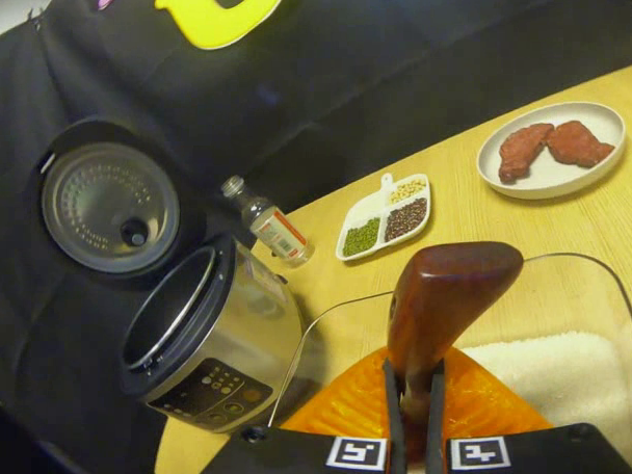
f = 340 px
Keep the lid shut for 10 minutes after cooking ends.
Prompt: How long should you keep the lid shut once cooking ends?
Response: 10 minutes

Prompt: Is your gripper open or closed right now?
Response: It is closed around a handle.

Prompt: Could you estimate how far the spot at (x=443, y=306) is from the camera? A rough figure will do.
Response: 8 cm

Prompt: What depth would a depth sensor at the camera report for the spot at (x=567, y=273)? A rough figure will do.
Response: 23 cm

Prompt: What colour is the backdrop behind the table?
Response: The backdrop is black.

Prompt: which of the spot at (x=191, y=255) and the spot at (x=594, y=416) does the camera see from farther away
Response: The spot at (x=191, y=255)

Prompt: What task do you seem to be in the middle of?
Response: Preparing food with a rice cooker

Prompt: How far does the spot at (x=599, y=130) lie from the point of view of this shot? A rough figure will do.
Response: 30 cm

